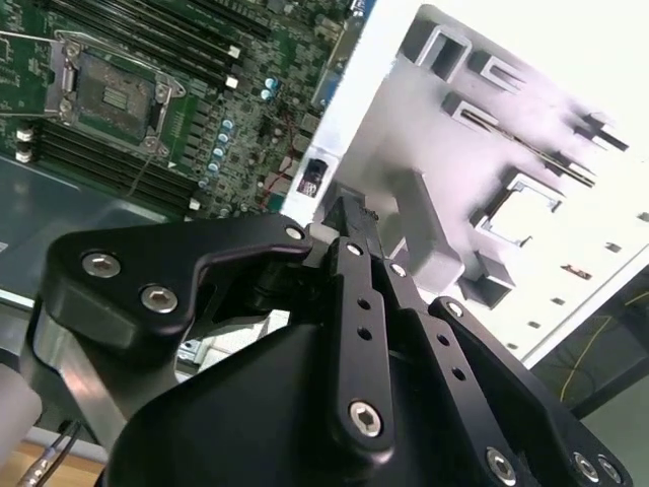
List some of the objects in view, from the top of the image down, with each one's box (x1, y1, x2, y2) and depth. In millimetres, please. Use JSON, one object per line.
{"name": "green motherboard", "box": [0, 0, 350, 218], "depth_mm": 330}
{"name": "black memory slot", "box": [48, 0, 224, 86], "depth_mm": 298}
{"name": "black memory slot", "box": [133, 0, 235, 55], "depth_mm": 300}
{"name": "black memory slot", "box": [95, 0, 232, 70], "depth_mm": 301}
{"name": "black memory slot", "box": [42, 124, 195, 194], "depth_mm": 341}
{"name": "black memory slot", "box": [40, 136, 191, 199], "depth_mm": 361}
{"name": "black memory slot", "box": [41, 142, 191, 214], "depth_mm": 357}

